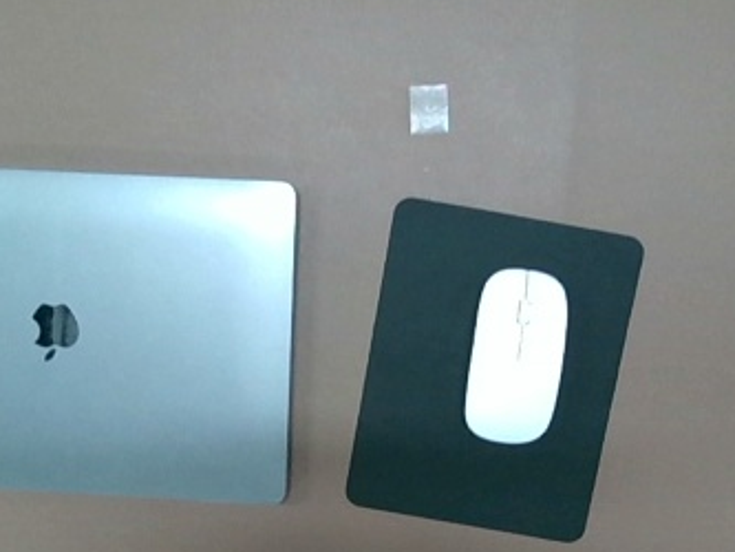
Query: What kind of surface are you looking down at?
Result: A plain brownish-grey surface
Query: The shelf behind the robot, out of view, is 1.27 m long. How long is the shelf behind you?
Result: 1.27 m
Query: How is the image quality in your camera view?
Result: The picture is slightly soft and grainy, with a bright glare on part of it.
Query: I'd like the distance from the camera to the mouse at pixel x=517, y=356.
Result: 55.9 cm
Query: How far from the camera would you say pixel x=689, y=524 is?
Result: 55.8 cm
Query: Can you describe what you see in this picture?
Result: A closed silver laptop with an apple-shaped logo sits partly in view on the left, with a white computer mouse on a dark mouse pad to the right and a small shiny square piece above the pad.
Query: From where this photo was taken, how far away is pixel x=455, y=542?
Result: 56.4 cm
